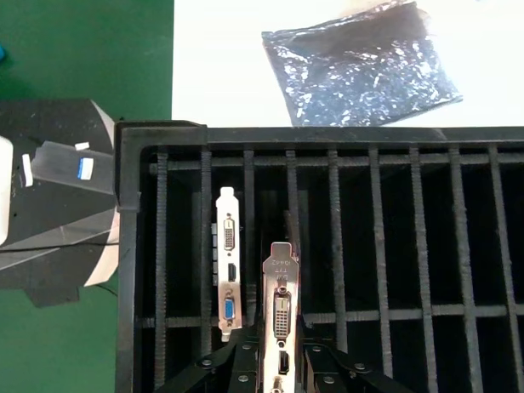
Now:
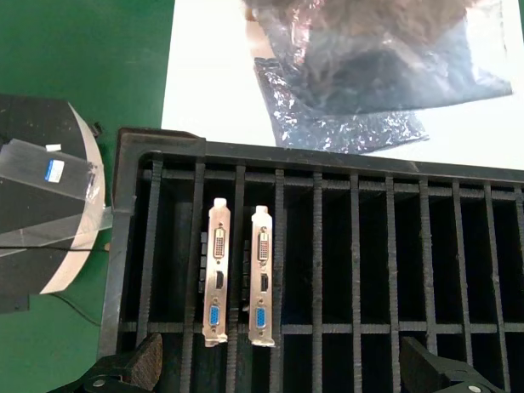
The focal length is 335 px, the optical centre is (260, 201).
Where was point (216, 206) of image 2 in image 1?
[223, 195]
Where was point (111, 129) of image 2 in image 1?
hidden
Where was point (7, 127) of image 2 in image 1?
[38, 130]
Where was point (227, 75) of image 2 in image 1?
[234, 54]
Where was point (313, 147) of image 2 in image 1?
[330, 122]
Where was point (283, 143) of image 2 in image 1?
[298, 121]
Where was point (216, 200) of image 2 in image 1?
[222, 189]
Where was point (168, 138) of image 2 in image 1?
[167, 129]
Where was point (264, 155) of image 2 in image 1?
[271, 136]
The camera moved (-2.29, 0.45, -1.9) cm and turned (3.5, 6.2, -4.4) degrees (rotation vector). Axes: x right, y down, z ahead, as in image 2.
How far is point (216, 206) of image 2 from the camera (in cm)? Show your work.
In image 1: (223, 195)
Lens distortion: small
Without the rotation = (223, 195) rotated by (-3.5, -6.2, 4.4) degrees = (186, 211)
Disparity in x = 186 - 216 = -30 px
Pixels from centre = 186 - 260 = -74 px
Depth = (focal length * move right - pixels from centre * move ahead) / disparity = (335 * (-2.29) - (-74) * (-1.9)) / (-30) = (-767.15 - 140.6) / (-30) = -907.75 / (-30) = 30.3 cm
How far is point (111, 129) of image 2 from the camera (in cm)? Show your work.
In image 1: hidden, so can't triangulate
Estimated depth ~ 112.8 cm
